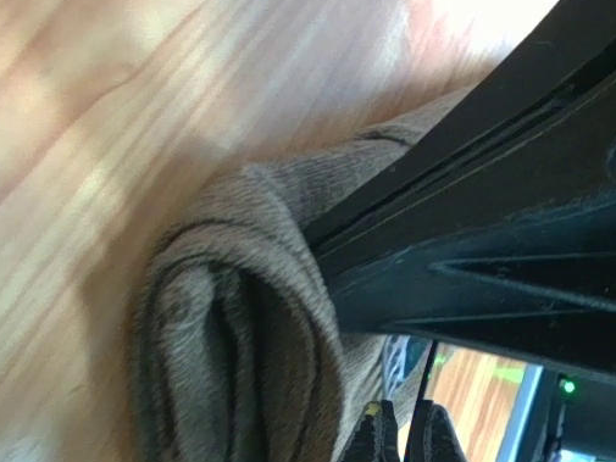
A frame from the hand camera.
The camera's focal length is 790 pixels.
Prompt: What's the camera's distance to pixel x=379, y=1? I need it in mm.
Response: 205 millimetres

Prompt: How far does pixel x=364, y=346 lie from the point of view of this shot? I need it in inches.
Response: 6.9 inches

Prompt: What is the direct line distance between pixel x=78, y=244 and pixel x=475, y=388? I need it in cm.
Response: 27.4 centimetres

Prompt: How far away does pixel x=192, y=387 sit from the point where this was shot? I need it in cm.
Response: 13.4 centimetres

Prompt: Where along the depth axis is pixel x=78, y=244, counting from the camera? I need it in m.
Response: 0.124 metres

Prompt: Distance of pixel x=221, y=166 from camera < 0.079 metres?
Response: Nope

